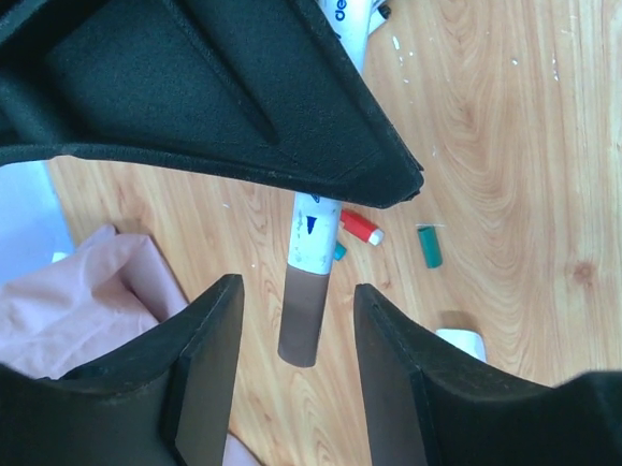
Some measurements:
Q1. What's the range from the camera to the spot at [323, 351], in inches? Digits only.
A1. 17.5

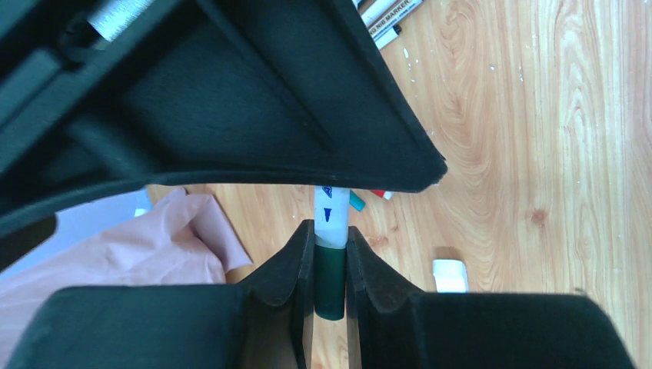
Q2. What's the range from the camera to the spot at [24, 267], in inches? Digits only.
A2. 18.5

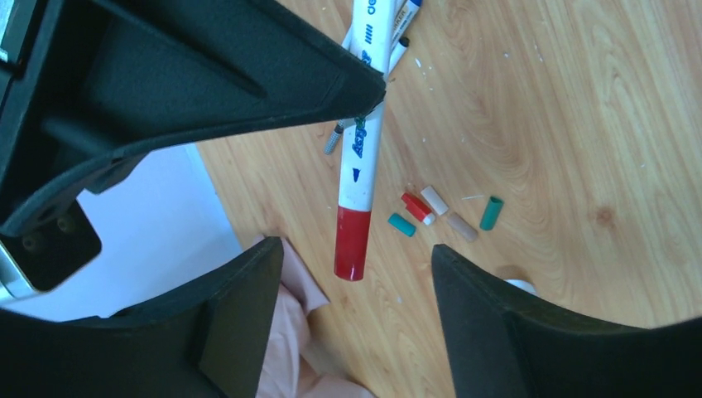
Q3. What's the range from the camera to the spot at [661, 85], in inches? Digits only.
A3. 8.7

